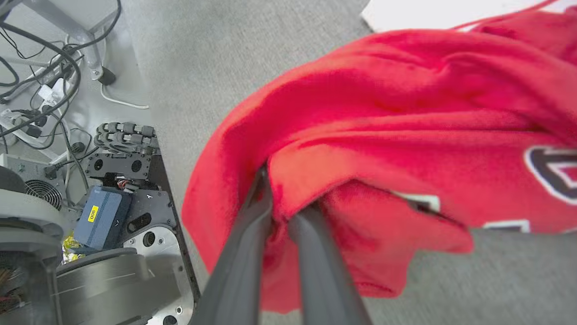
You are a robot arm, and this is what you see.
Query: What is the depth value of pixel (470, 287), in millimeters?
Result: about 132 mm
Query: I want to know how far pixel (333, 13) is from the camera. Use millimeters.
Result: about 188 mm
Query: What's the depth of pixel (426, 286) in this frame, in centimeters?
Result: about 13.8 cm
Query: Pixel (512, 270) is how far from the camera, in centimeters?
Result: about 12.8 cm
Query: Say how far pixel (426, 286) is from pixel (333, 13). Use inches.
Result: about 7.8 in
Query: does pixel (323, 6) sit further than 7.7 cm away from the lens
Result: yes
